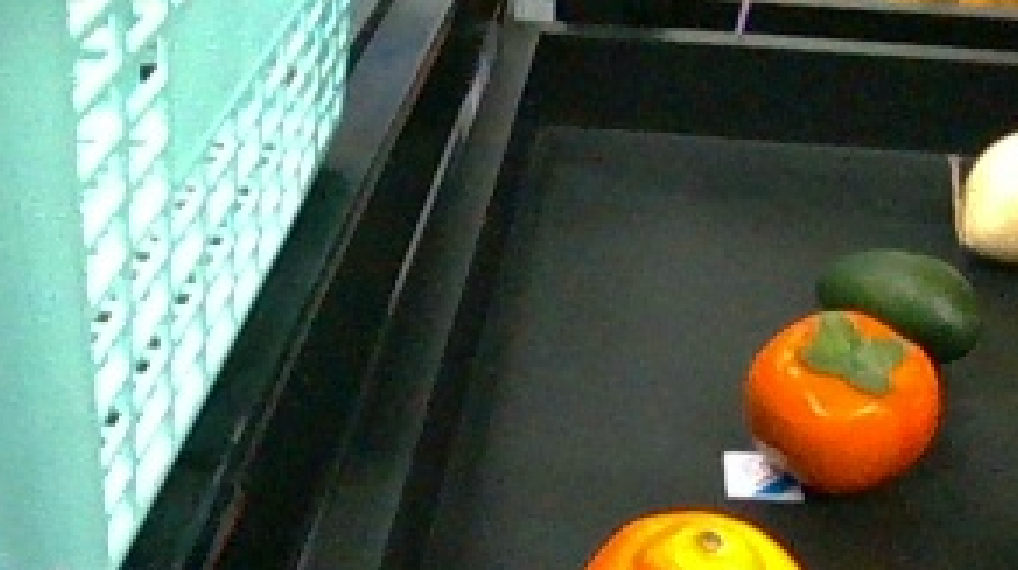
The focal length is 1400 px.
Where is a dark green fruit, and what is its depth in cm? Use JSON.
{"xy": [904, 288], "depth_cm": 73.6}
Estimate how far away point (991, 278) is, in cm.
82.2
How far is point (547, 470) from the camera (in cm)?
66.8
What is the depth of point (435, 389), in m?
0.638
